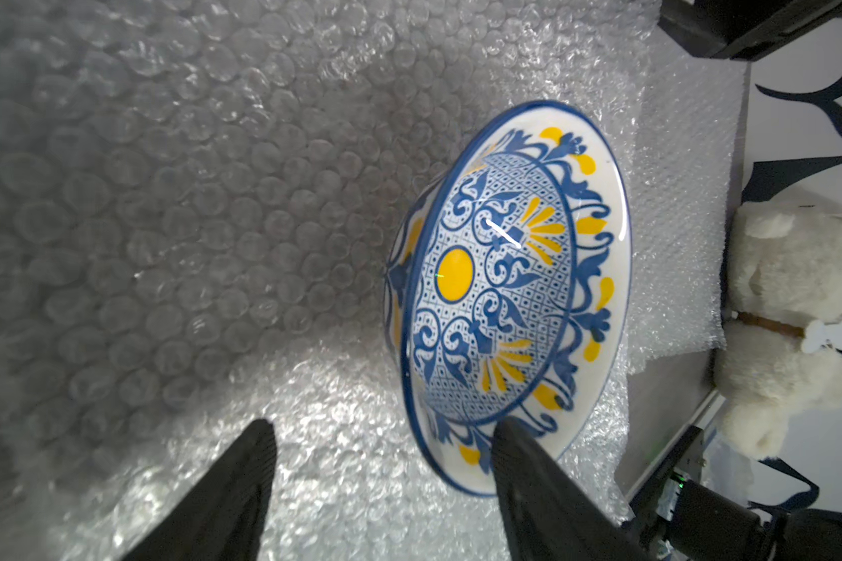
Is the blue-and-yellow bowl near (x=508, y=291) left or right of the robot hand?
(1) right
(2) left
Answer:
1
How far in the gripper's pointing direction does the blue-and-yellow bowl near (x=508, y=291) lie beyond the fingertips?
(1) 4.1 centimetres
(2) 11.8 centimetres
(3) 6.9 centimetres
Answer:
3
